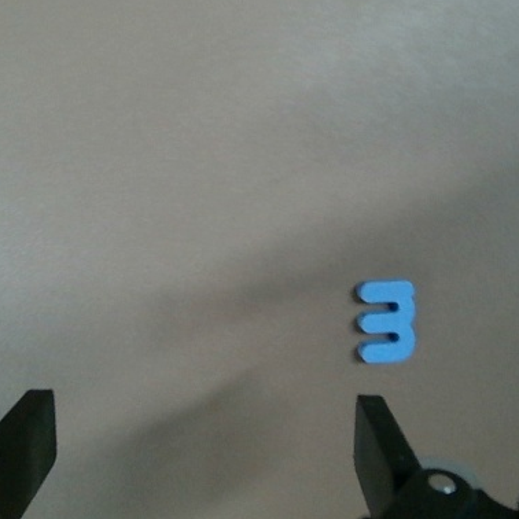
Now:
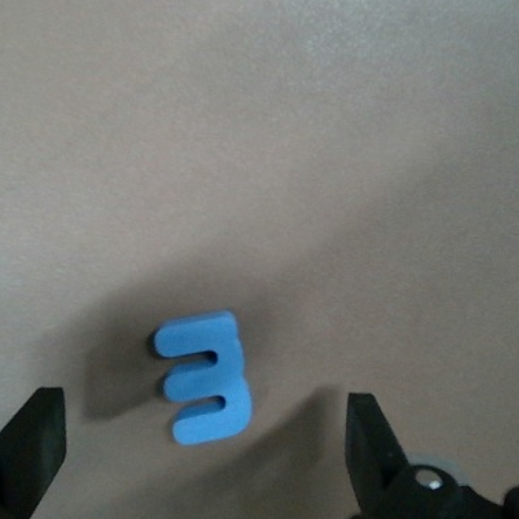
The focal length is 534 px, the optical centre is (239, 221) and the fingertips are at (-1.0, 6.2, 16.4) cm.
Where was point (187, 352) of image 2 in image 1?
[378, 301]
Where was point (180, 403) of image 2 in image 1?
[369, 334]
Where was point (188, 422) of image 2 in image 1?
[372, 348]
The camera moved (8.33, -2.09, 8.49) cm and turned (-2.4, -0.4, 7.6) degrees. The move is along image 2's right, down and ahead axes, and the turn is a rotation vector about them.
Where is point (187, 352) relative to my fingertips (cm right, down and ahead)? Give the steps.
Same point in image 1: (378, 301)
Lens distortion: small
Without the rotation = (378, 301) rotated by (2.4, 0.4, -7.6) degrees = (389, 259)
Disparity in x = 389 − 187 = 202 px
Pixels from centre = 389 − 239 = 150 px
Depth = (focal length × move right − pixels from centre × move ahead) ÷ disparity = (534 × 8.33 − 150 × 8.49) ÷ 202 = (4448.22 − 1273.5) ÷ 202 = 3174.72 ÷ 202 = 15.7 cm
Right of the camera = (x − centre x) × depth ÷ focal length = (187 − 239) × 15.7 ÷ 534 = -1.5 cm
Down from the camera = (y − centre y) × depth ÷ focal length = (352 − 221) × 15.7 ÷ 534 = 3.9 cm
Offset = (right, down, depth) − fingertips = (-1.5, 3.9, 15.7) − (-1.0, 6.2, 16.4) = (-0.5, -2.3, -0.7) cm
Between the fingers? no
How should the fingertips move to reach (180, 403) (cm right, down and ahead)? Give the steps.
Same point in image 1: (369, 334)
Lens distortion: small
Without the rotation = (369, 334) rotated by (2.4, 0.4, -7.6) degrees = (384, 293)
Disparity in x = 384 − 180 = 204 px
Pixels from centre = 384 − 239 = 145 px
Depth = (focal length × move right − pixels from centre × move ahead) ÷ disparity = (534 × 8.33 − 145 × 8.49) ÷ 204 = (4448.22 − 1231.05) ÷ 204 = 3217.17 ÷ 204 = 15.8 cm
Right of the camera = (x − centre x) × depth ÷ focal length = (180 − 239) × 15.8 ÷ 534 = -1.7 cm
Down from the camera = (y − centre y) × depth ÷ focal length = (403 − 221) × 15.8 ÷ 534 = 5.4 cm
Offset = (right, down, depth) − fingertips = (-1.7, 5.4, 15.8) − (-1.0, 6.2, 16.4) = (-0.7, -0.8, -0.6) cm
Between the fingers? yes
